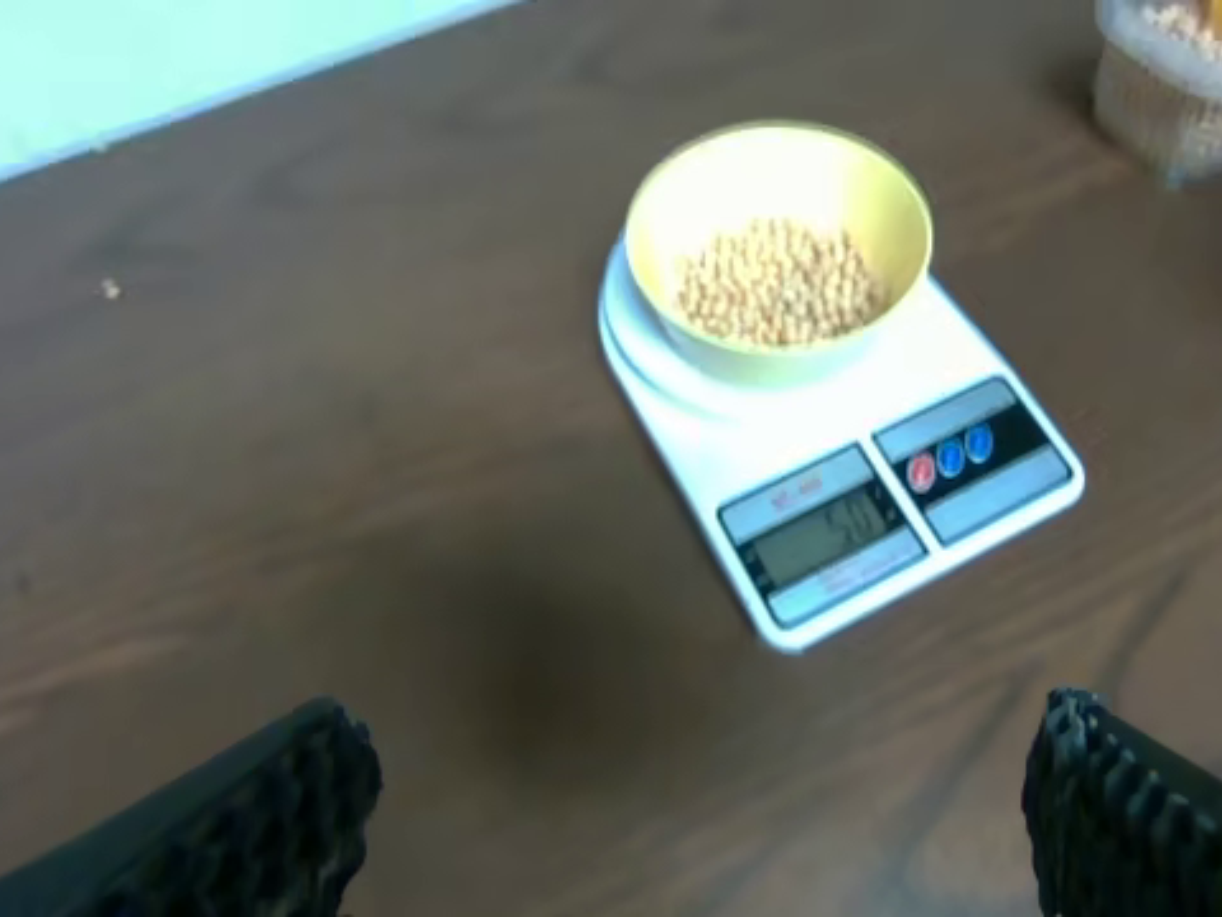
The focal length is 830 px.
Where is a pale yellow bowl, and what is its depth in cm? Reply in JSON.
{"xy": [793, 169], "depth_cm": 36.1}
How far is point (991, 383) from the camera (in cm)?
35.6
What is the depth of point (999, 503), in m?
0.33
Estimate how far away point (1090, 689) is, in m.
0.31
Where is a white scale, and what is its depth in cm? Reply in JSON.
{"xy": [861, 475], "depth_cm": 33.7}
